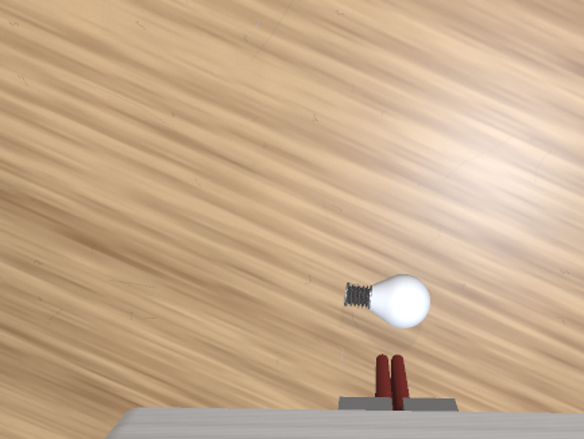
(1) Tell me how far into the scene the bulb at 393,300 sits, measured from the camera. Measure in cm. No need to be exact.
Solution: 20
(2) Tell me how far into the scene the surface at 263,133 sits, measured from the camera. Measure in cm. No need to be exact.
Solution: 23
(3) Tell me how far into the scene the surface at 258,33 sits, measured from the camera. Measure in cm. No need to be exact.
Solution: 22
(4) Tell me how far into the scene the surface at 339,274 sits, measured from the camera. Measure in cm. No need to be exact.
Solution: 23
